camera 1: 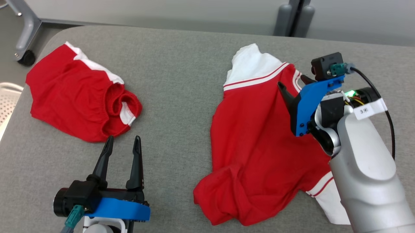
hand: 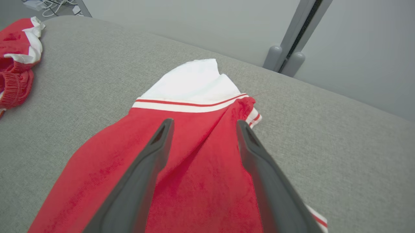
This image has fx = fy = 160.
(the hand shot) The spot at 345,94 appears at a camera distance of 49 cm.
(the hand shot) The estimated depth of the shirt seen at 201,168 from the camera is 16 cm.
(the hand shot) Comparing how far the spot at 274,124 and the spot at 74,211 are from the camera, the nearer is the spot at 74,211.
